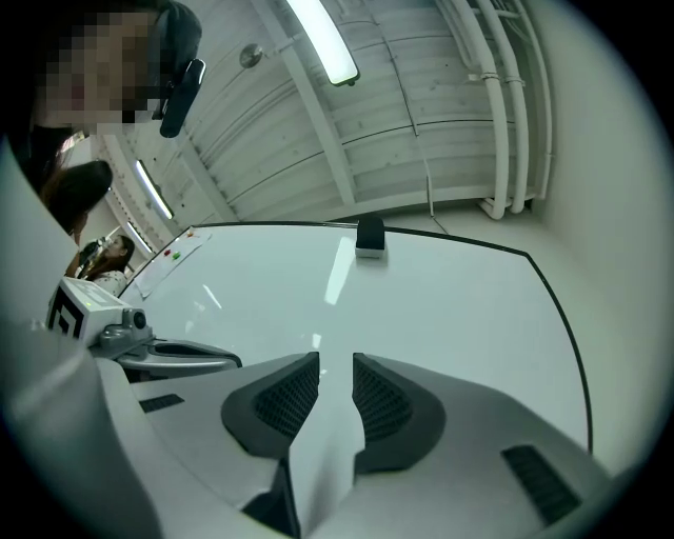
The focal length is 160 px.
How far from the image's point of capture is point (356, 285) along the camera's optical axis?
26.3 centimetres

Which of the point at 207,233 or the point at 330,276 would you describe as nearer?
the point at 330,276

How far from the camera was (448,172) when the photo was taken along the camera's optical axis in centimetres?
105.1

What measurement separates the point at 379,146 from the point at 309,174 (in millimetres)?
685

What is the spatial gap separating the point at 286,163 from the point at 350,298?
5.315ft

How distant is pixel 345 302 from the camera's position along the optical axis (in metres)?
0.243

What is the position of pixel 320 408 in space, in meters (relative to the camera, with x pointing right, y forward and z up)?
(-0.019, 0.148, -0.156)

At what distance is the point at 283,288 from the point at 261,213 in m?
1.936

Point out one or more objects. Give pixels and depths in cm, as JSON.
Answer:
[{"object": "dark rectangular eraser", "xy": [369, 237], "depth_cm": 28.0}, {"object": "white whiteboard", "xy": [452, 306], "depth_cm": 21.9}]

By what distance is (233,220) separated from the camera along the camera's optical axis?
1937 millimetres

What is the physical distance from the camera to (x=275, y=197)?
1.628 metres

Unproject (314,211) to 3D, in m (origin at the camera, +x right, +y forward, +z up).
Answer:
(-0.247, 1.647, 0.657)

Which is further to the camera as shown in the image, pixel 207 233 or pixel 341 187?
pixel 341 187

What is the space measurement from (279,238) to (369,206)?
111.9cm

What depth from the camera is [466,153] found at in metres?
0.892

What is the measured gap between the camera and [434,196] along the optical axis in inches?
42.40

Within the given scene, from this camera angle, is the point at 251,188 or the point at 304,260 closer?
the point at 304,260

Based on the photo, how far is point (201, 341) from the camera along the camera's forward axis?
0.202 meters
